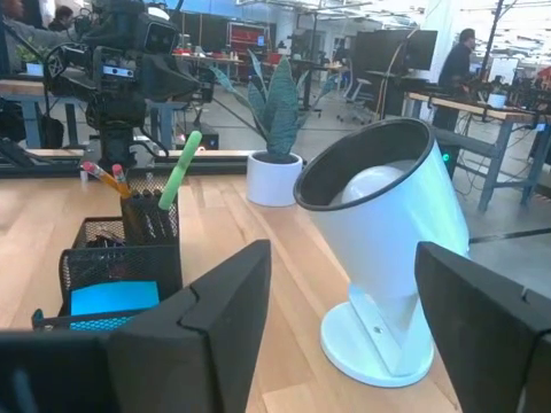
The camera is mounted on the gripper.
<question>Please tell me whether pixel (184, 267) or pixel (375, 75) is farther from the camera.</question>
<answer>Pixel (375, 75).</answer>
<question>Which is further off, pixel (445, 72) or pixel (75, 270)?</question>
<answer>Pixel (445, 72).</answer>
<question>Let me know the depth of pixel (381, 83). [m] A rough figure will do.</question>
<answer>3.9 meters.</answer>
<question>What is the true 3D distance from pixel (278, 368) to pixel (390, 51)? [m] A rough figure will do.</question>
<answer>4.1 meters.</answer>
<question>Let me know the depth of pixel (278, 368). [m] A rough figure will do.</question>
<answer>0.3 meters.</answer>
<question>Determine whether pixel (390, 51) is located at a distance greater than 2.5 meters from the camera.</question>
<answer>Yep.</answer>
<question>How far would I have to move to get from pixel (75, 270) to pixel (375, 75) in a straight line? [m] A rough figure will do.</question>
<answer>4.0 meters.</answer>
